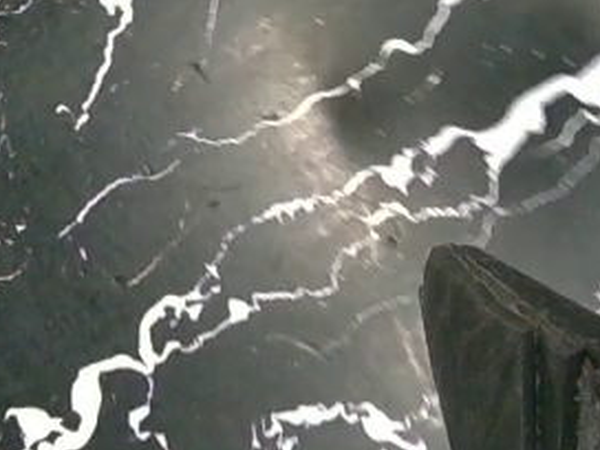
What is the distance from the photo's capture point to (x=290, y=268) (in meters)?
0.27

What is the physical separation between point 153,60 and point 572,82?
123mm

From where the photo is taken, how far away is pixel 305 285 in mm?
273

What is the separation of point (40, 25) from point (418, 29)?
0.403 ft

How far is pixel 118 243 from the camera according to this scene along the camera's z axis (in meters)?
0.29

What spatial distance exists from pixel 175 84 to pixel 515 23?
0.10 meters

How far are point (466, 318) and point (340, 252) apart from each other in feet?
0.45

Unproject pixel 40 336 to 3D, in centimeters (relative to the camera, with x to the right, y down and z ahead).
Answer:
(-9.3, 4.0, 30.7)

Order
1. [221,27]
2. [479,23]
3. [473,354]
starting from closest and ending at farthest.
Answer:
[473,354], [479,23], [221,27]

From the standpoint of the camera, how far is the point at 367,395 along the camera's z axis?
27.7cm

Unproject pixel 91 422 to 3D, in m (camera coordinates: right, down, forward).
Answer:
(-0.075, 0.070, 0.310)

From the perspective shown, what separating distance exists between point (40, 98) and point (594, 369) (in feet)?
0.76

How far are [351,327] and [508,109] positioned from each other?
3.20 inches

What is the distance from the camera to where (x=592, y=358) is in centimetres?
9.4

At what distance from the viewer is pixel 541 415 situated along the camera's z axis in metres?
0.10

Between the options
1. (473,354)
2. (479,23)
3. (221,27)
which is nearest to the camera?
(473,354)

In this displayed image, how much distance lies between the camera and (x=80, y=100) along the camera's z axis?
0.28 meters

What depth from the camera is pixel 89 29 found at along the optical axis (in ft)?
0.89

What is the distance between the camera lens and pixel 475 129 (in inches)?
9.71

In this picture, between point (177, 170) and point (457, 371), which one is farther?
point (177, 170)

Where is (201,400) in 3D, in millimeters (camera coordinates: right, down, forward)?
(-33, 59, 295)

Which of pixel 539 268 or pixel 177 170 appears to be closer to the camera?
pixel 539 268
